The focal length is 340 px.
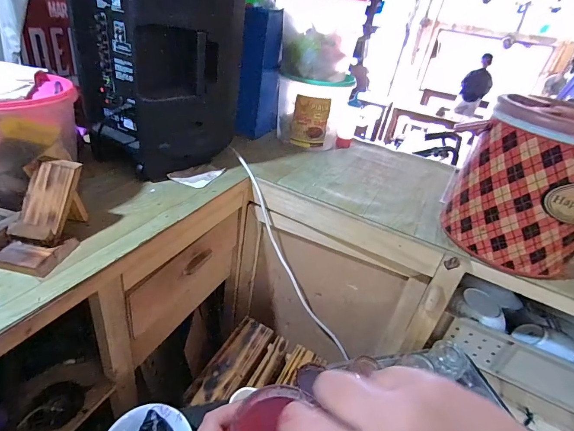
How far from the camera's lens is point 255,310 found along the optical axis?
1183 mm

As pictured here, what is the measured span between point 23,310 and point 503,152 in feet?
2.893

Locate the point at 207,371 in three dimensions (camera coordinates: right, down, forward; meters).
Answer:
(-0.210, 0.403, 0.888)

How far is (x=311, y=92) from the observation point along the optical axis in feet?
3.807

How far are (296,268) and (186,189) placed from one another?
0.410m

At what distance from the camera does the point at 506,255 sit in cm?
73.5

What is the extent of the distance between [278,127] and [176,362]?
83.4cm

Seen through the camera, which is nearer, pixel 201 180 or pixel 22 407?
pixel 22 407

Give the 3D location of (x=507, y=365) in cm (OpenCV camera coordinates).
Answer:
(55.3, 37.7, 91.1)

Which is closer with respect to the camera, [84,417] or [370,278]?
[84,417]

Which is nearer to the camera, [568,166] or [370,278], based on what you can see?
[568,166]

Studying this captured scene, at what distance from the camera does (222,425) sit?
10.08 inches

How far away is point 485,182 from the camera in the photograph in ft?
2.380

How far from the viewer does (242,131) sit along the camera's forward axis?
1114 millimetres

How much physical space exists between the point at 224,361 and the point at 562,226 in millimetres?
821

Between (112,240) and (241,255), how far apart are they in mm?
488

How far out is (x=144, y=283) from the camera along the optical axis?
0.698 meters

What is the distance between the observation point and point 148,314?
0.753m

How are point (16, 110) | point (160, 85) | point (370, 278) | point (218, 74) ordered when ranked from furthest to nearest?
point (370, 278)
point (218, 74)
point (160, 85)
point (16, 110)

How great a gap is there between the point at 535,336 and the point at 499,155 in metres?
0.528

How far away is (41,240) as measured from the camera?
57.3cm

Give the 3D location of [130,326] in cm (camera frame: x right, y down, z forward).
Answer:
(-33.2, 23.3, 70.7)

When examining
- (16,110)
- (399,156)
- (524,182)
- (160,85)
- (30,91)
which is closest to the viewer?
(16,110)
